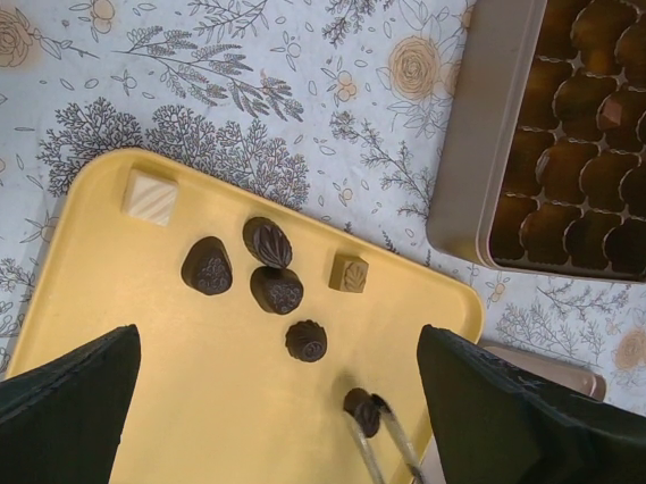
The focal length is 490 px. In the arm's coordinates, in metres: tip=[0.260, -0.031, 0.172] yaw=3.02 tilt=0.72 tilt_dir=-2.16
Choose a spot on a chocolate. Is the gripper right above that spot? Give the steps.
Chocolate: at (207, 272)
Where the gripper would land: (187, 251)
Offset right in the picture ≈ 0.009 m
Offset up in the picture ≈ -0.012 m
Picture right, in the arm's axes = (cos(yaw), sin(yaw)) = (cos(3.02), sin(3.02)) = (-0.993, 0.121)
Picture up, in the arm's axes = (-sin(yaw), cos(yaw)) = (-0.121, -0.993)
Move = offset right · picture right + offset up · picture up = 0.009 · (-0.993, 0.121) + (-0.012) · (-0.121, -0.993) = (-0.007, 0.013) m
Goal = tip + move = (0.260, -0.031) + (-0.007, 0.013) = (0.253, -0.018) m
Length of the move = √((-0.007)² + 0.013²) = 0.015 m
Lined up (within 0.02 m)? 0.015 < 0.02, so yes
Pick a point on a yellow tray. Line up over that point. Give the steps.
Yellow tray: at (237, 459)
Where the gripper would land: (187, 251)
Offset right in the picture ≈ 0.029 m
Offset up in the picture ≈ -0.153 m
Picture right, in the arm's axes = (cos(yaw), sin(yaw)) = (cos(3.02), sin(3.02)) = (-0.993, 0.121)
Picture up, in the arm's axes = (-sin(yaw), cos(yaw)) = (-0.121, -0.993)
Move = offset right · picture right + offset up · picture up = 0.029 · (-0.993, 0.121) + (-0.153) · (-0.121, -0.993) = (-0.010, 0.155) m
Goal = tip + move = (0.260, -0.031) + (-0.010, 0.155) = (0.250, 0.124) m
Length of the move = √((-0.010)² + 0.155²) = 0.155 m
Lined up before the move (within 0.02 m)? 0.155 ≥ 0.02, so no
